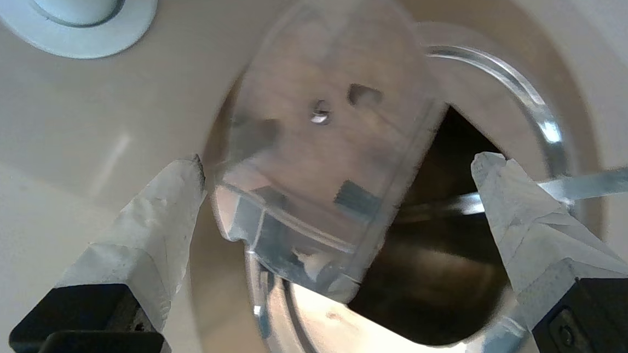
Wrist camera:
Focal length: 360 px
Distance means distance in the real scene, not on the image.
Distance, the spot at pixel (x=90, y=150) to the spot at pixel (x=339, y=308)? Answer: approx. 14.4cm
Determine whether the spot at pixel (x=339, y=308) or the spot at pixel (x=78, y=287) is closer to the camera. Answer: the spot at pixel (x=78, y=287)
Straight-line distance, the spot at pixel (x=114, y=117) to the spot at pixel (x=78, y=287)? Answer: approx. 10.2cm
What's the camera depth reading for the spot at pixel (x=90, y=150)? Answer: approx. 14.8cm
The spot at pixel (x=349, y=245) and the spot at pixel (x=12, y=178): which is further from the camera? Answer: the spot at pixel (x=349, y=245)
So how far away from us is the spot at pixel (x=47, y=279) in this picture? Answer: approx. 14.2cm
